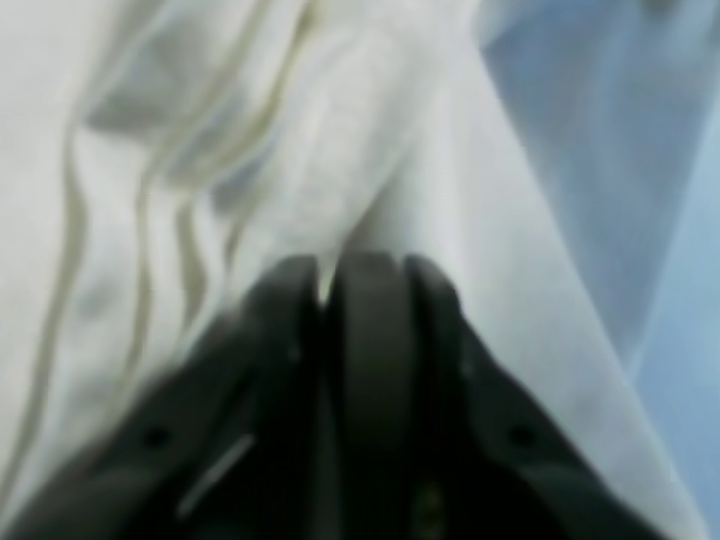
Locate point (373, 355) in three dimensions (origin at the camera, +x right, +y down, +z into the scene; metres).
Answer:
(0.002, 0.010, 0.095)

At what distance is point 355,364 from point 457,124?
0.067 metres

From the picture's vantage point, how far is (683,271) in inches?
6.92

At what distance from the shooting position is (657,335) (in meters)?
0.165

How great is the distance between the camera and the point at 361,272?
105 mm

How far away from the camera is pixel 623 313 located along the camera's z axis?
161 millimetres

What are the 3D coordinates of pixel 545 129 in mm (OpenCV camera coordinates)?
(36, -27, 163)

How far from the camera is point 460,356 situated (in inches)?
3.70

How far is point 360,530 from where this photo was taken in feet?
0.308

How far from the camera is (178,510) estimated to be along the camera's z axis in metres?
0.074

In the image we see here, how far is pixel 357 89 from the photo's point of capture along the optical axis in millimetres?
137

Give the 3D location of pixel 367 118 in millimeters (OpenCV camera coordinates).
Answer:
(1, -24, 136)

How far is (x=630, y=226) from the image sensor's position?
170mm

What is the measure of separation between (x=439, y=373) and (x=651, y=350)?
85 millimetres
